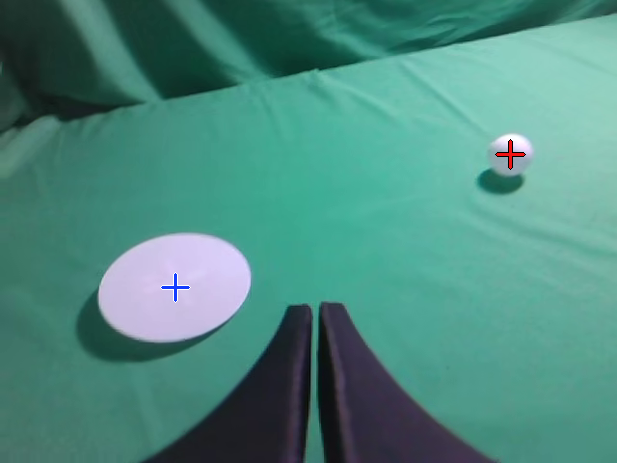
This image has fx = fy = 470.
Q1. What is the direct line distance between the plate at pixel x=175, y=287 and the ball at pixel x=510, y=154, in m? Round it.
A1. 0.33 metres

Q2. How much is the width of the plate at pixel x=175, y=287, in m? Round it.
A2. 0.12 metres

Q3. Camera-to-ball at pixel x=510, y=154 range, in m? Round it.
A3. 0.45 metres

